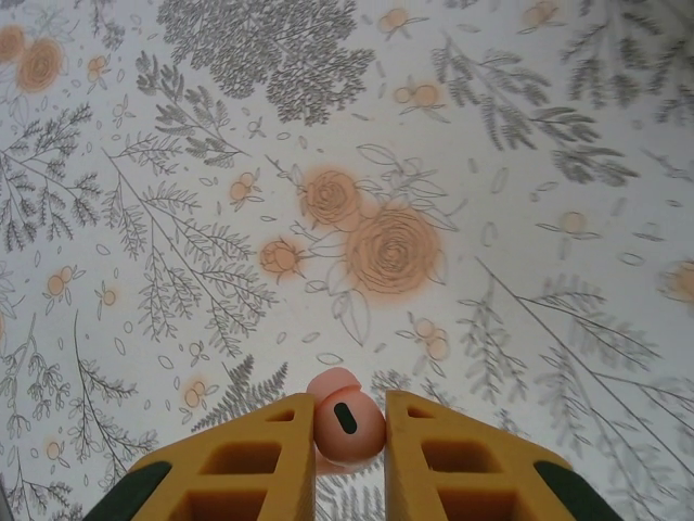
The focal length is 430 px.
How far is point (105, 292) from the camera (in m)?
0.244
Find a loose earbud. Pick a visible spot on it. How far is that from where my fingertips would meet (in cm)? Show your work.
Where the fingertips would meet: at (350, 415), depth ≈ 9.4 cm
Loose earbud: at (347, 418), depth ≈ 8.6 cm
Forward = object depth − fingertip depth = 8.6 − 9.4 = -0.8 cm
Right of the fingertips ≈ -0.1 cm
Down from the fingertips ≈ -0.2 cm
Distance = √(forward² + right² + down²) = √((-0.8)² + (-0.1)² + (-0.2)²) = 0.8 cm
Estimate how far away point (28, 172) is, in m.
0.279
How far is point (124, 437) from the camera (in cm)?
22.4
